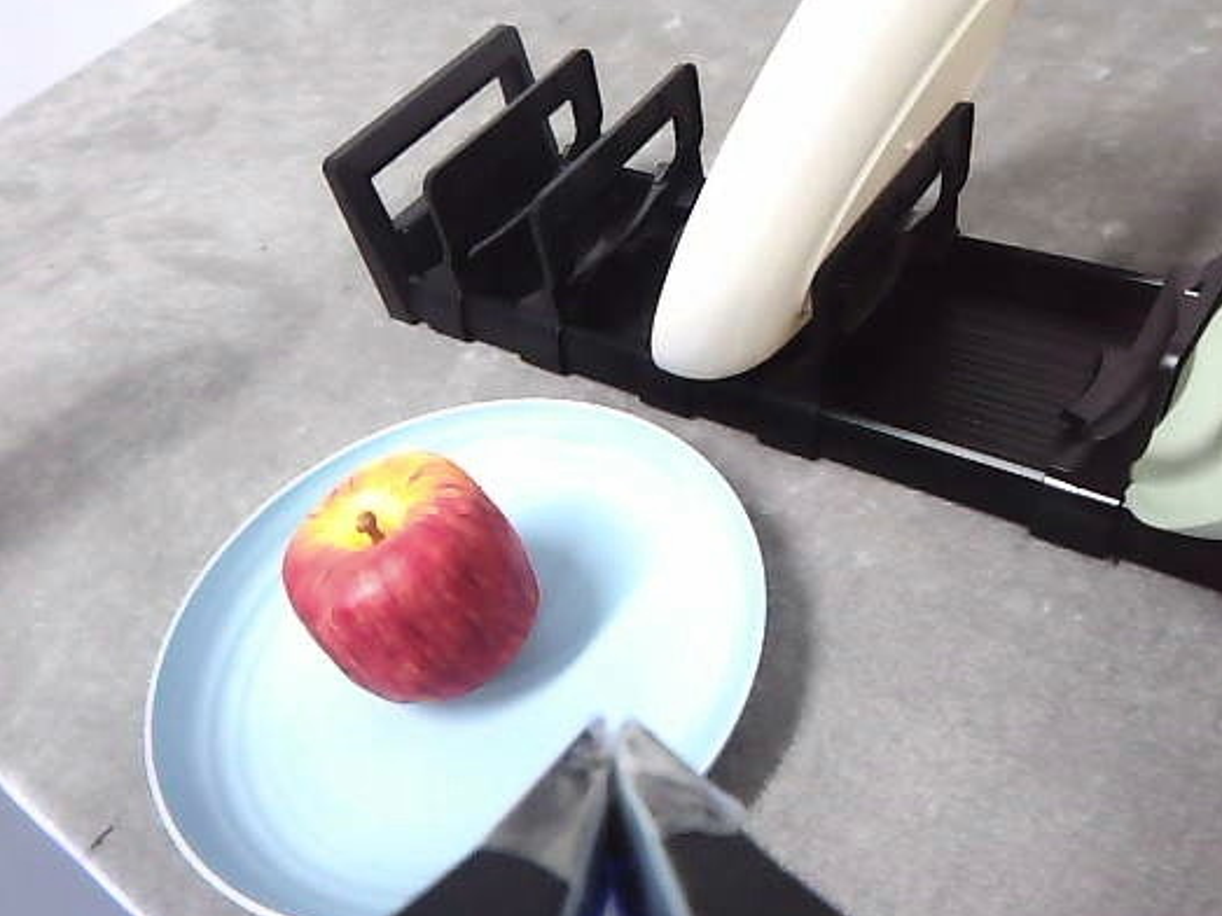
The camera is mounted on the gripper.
[request] Can you tell whether the red apple is broader than 4 cm?
[a] Yes
[b] No
[reply] a
[request] What's the camera's distance to the cream-white plate near (830, 157)?
[a] 88.3 cm
[b] 48.3 cm
[c] 26.4 cm
[d] 161.4 cm
[reply] c
[request] Measure how far the blue plate near (620, 576) and the plate rack near (547, 204) are from each other.
[a] 14.1 cm
[b] 23.3 cm
[c] 8.6 cm
[d] 38.4 cm
[reply] a
